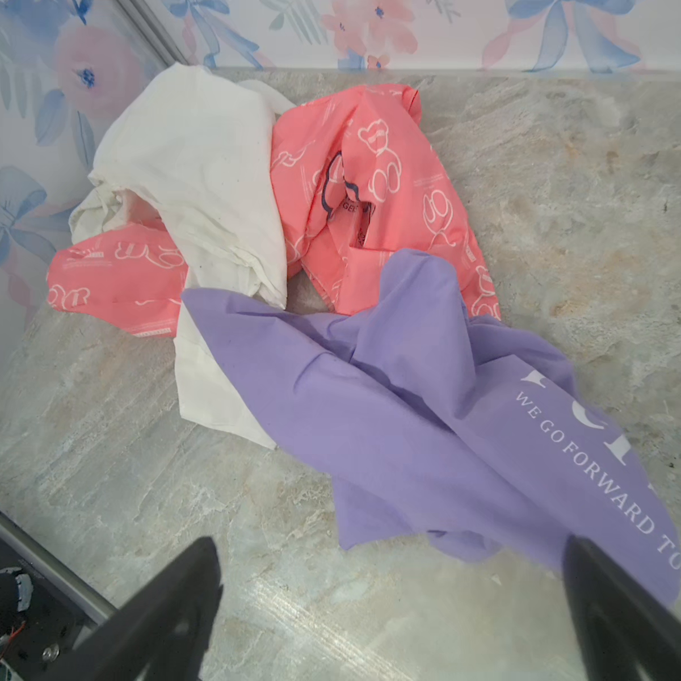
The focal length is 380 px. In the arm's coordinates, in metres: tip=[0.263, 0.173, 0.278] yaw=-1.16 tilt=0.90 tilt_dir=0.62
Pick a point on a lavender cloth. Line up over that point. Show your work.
Lavender cloth: at (427, 403)
Spot straight below the gripper: (462, 529)
Error right in the image ≈ -0.020 m
Error up in the image ≈ 0.085 m
Image right, in the arm's axes = (cos(yaw), sin(yaw)) = (cos(-1.16), sin(-1.16)) = (0.399, -0.917)
Image up, in the arm's axes = (-sin(yaw), cos(yaw)) = (0.917, 0.399)
Move = error right × image right + error up × image up = -0.020 × (0.399, -0.917) + 0.085 × (0.917, 0.399) = (0.070, 0.052) m
Goal = tip + move = (0.263, 0.173) + (0.070, 0.052) = (0.333, 0.225) m
Distance to move = √(0.070² + 0.052²) = 0.087 m
Lined up already (within 0.02 m)? 0.087 ≥ 0.02, so no
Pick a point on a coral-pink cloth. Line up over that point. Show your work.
Coral-pink cloth: at (366, 197)
Spot straight below the gripper: (462, 529)
Error right in the image ≈ -0.062 m
Error up in the image ≈ 0.258 m
Image right, in the arm's axes = (cos(yaw), sin(yaw)) = (cos(-1.16), sin(-1.16)) = (0.399, -0.917)
Image up, in the arm's axes = (-sin(yaw), cos(yaw)) = (0.917, 0.399)
Move = error right × image right + error up × image up = -0.062 × (0.399, -0.917) + 0.258 × (0.917, 0.399) = (0.212, 0.160) m
Goal = tip + move = (0.263, 0.173) + (0.212, 0.160) = (0.475, 0.333) m
Distance to move = √(0.212² + 0.160²) = 0.266 m
Lined up already (within 0.02 m)? 0.266 ≥ 0.02, so no
